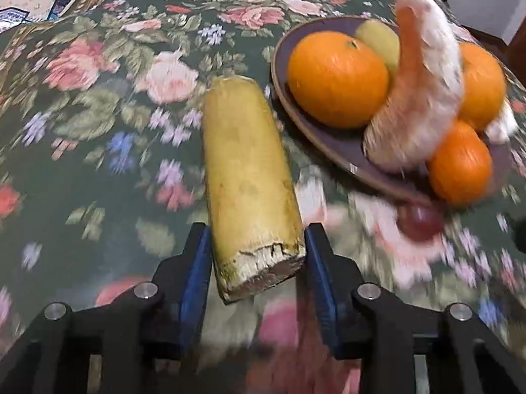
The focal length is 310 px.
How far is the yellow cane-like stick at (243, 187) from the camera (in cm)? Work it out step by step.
Physical size ≈ 3.5 cm
Edge pixels: (206, 192), (292, 182)
Size in pixels = √((292 − 206)² + (192 − 182)²) = 87 px
Distance from the camera = focal length × physical size ÷ size in pixels = 310 × 3.5 ÷ 87 = 12.5 cm
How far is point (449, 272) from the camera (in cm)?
13.1
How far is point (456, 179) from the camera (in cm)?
12.8
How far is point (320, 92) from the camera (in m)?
0.163
